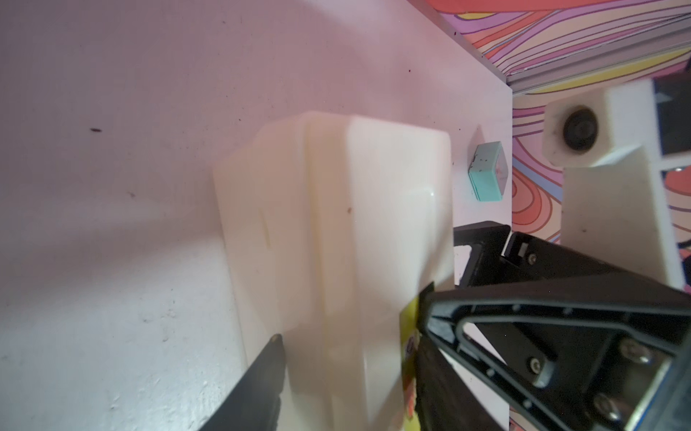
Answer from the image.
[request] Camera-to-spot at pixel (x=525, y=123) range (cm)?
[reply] about 50.3 cm
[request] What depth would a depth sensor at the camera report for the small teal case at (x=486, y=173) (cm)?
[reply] about 32.2 cm
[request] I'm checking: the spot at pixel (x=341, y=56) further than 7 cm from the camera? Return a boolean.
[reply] true
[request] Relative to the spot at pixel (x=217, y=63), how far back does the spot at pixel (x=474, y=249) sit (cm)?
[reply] about 5.1 cm
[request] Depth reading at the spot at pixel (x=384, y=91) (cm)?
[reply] about 21.3 cm
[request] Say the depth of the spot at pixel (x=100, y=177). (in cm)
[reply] about 9.8 cm
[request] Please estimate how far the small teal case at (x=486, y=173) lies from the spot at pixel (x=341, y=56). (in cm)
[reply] about 24.6 cm
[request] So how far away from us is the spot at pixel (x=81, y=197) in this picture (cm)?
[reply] about 9.5 cm
